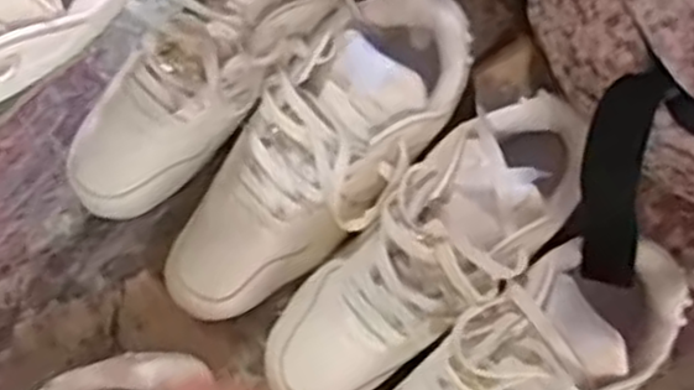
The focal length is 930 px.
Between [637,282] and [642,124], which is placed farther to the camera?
[637,282]

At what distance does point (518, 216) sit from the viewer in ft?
1.864

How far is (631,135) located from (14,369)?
0.431m

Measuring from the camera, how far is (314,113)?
1.879 ft

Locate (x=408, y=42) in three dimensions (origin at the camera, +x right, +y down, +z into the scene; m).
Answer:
(0.044, -0.108, 0.664)

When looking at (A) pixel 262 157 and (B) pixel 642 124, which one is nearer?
(B) pixel 642 124

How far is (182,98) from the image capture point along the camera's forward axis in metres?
0.596

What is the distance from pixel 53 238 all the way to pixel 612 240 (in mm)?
373

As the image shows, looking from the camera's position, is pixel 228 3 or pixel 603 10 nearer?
pixel 603 10

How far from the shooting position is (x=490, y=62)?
0.681 metres

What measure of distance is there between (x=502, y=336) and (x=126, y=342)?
0.847 ft

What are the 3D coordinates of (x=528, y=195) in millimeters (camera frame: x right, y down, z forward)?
(109, 0, 564)

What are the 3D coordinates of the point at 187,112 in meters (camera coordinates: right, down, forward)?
(-0.103, -0.053, 0.597)

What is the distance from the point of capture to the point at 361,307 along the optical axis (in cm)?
57.8

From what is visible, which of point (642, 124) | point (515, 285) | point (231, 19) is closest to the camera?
point (642, 124)

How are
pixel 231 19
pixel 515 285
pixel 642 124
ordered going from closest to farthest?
1. pixel 642 124
2. pixel 515 285
3. pixel 231 19

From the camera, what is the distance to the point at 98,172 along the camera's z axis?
0.610 m

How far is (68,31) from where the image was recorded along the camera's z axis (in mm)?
386

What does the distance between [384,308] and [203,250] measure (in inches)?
4.87

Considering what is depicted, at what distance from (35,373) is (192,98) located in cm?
22.0

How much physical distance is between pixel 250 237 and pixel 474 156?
0.155 metres

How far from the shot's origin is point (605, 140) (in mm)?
471

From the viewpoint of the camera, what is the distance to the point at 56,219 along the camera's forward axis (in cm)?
64.8
